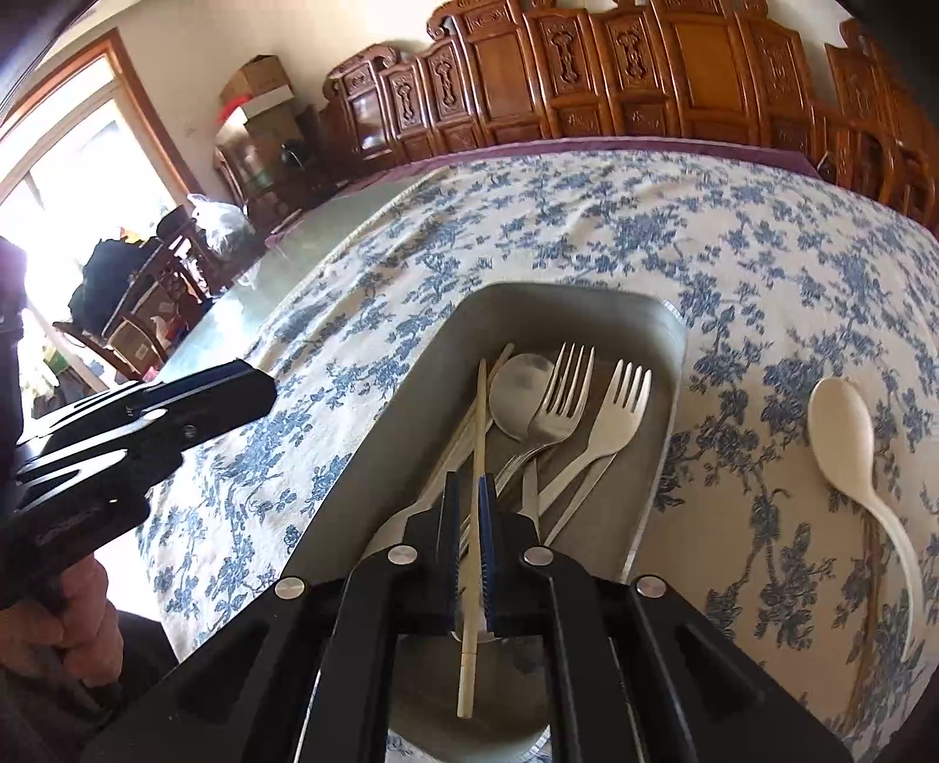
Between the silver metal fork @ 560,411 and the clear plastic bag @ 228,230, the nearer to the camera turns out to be the silver metal fork.
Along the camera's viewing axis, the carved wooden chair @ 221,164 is 1.286m out.
